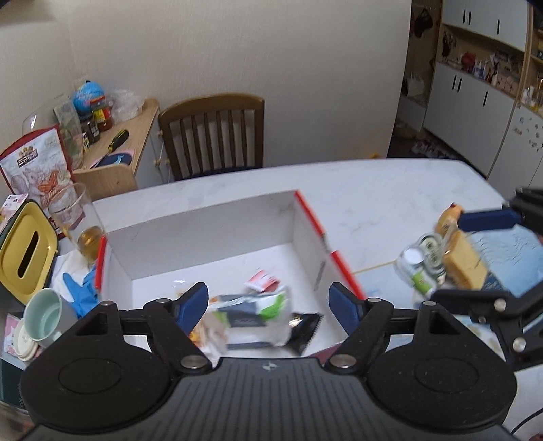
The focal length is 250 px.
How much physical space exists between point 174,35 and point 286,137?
74.2cm

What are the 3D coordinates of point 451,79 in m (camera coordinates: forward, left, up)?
(1.670, -1.773, 1.413)

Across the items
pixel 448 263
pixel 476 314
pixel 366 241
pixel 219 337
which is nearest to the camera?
pixel 476 314

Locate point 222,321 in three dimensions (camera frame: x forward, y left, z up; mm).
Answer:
(270, 53, -109)

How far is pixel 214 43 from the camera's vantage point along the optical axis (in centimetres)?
83.0

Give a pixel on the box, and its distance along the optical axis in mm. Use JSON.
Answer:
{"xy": [204, 234], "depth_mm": 349}

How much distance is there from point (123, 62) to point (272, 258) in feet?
3.299

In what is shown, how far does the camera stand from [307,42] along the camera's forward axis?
2.985 feet

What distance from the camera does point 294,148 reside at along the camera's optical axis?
1.291 m

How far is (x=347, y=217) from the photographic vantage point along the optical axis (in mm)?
465

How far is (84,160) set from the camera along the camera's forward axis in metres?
0.615

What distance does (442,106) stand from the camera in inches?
75.49

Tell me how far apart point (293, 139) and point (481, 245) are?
1.035 meters

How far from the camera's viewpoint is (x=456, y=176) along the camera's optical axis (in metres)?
0.582

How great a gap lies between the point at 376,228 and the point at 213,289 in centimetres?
30.4

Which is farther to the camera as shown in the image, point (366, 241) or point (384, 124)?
point (384, 124)

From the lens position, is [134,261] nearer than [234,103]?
Yes

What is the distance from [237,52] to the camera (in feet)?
2.900
